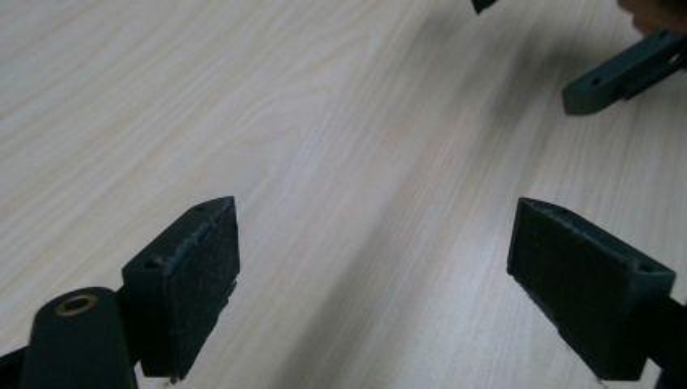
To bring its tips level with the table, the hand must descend 65 mm.
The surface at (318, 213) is 0 mm above the table.
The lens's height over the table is 167 mm.
